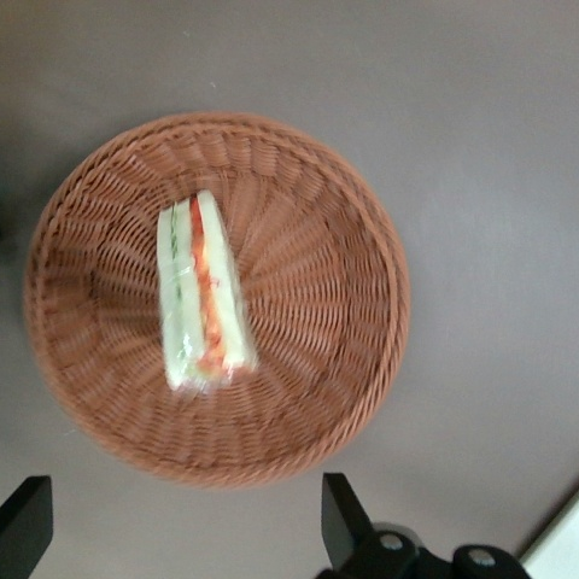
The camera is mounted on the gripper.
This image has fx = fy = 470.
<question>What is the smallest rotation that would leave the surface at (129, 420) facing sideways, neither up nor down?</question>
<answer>34°</answer>
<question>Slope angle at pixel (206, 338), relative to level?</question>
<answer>45°</answer>
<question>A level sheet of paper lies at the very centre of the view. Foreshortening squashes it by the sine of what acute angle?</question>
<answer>78°</answer>
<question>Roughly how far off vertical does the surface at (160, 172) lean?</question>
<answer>29°</answer>
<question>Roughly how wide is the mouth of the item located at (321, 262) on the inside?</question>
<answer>27 cm</answer>
